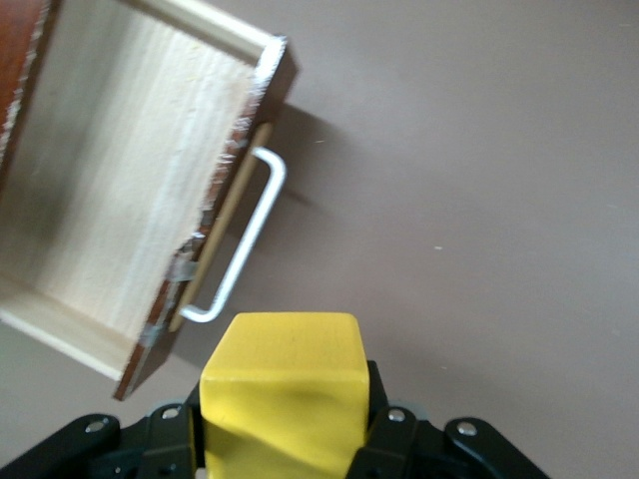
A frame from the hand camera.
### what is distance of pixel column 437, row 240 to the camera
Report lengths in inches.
17.8 in

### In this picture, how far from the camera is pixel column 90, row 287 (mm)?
388 mm

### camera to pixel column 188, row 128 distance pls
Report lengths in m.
0.357 m

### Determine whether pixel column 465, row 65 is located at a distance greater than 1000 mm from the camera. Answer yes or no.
no

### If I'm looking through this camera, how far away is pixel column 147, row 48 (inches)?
13.8 in

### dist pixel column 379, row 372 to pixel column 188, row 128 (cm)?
35.5 cm

